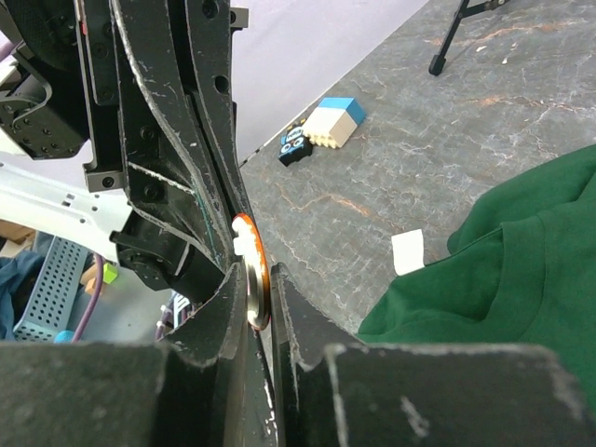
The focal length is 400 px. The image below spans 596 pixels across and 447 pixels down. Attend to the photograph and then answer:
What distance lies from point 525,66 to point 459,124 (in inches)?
3.28

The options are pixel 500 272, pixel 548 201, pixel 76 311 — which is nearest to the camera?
pixel 500 272

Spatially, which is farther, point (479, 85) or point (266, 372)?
point (479, 85)

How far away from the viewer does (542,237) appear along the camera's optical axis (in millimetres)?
266

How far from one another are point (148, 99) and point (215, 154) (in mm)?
35

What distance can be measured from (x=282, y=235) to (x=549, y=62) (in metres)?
0.328

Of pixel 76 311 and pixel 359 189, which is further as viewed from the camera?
pixel 76 311

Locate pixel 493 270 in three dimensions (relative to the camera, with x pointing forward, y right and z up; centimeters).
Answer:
(27.8, 12.9, -3.1)

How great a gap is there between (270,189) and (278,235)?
10.0 centimetres

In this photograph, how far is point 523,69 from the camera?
422mm

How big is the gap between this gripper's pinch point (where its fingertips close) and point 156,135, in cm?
8.9

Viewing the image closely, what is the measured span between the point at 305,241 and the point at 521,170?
22.5 cm

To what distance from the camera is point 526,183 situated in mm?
325

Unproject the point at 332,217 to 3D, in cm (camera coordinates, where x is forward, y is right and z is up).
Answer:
(47.0, 3.9, 0.7)

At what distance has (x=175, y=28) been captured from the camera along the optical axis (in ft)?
0.555

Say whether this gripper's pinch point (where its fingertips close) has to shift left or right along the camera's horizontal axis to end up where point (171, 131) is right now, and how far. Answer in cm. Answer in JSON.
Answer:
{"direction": "left", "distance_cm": 3.7}

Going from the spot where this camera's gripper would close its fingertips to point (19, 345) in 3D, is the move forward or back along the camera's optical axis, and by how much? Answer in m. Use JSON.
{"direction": "back", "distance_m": 0.116}

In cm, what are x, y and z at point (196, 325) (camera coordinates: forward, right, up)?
(8.6, -2.2, -2.2)

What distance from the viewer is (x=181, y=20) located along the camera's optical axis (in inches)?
6.68

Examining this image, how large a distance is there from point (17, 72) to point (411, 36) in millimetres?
503

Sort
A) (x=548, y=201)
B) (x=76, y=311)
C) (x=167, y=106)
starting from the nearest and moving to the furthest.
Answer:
(x=167, y=106) → (x=548, y=201) → (x=76, y=311)

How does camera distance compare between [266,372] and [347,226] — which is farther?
[347,226]

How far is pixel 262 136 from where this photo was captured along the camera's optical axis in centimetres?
75.1

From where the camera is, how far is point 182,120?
6.40 inches

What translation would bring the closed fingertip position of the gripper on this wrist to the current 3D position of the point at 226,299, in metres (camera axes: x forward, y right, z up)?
(-0.046, -0.005, -0.002)

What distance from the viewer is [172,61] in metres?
0.165

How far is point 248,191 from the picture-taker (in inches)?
24.60
